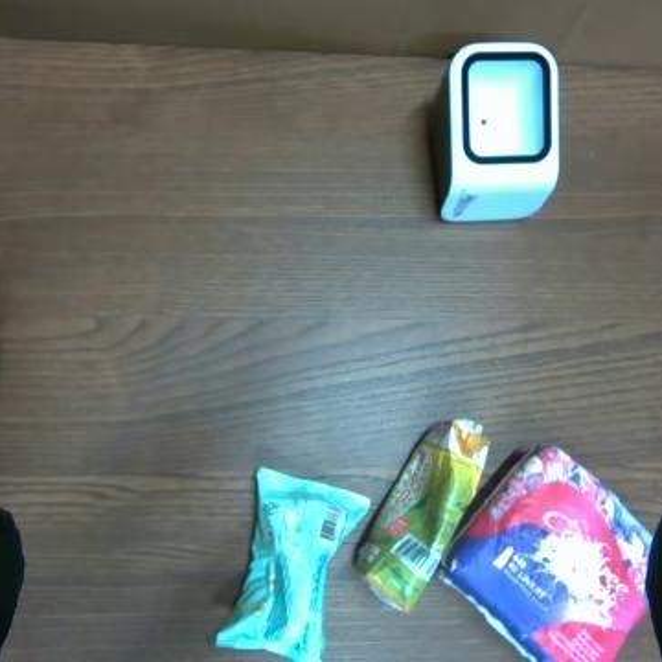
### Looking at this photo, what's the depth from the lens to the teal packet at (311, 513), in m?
Roughly 0.431 m from the viewpoint.

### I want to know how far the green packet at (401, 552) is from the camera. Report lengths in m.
Close to 0.405 m.

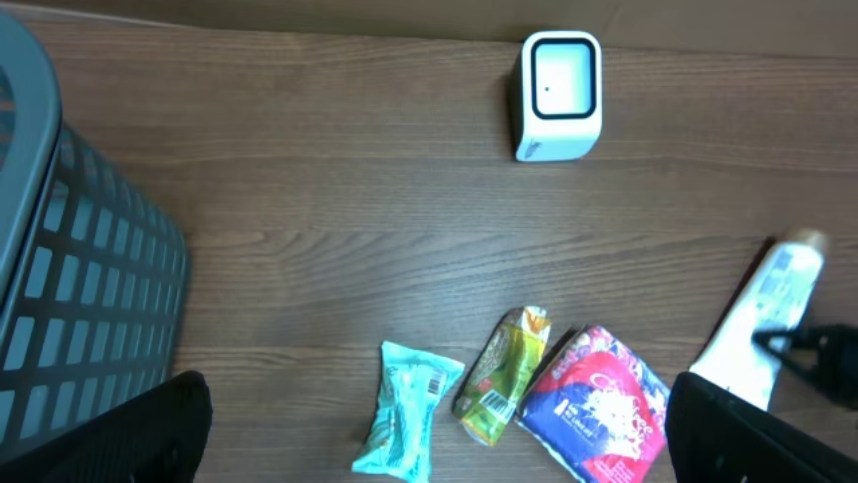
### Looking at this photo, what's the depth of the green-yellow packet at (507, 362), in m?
Roughly 0.423 m from the viewpoint.

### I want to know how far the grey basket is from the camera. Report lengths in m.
Close to 0.273 m.

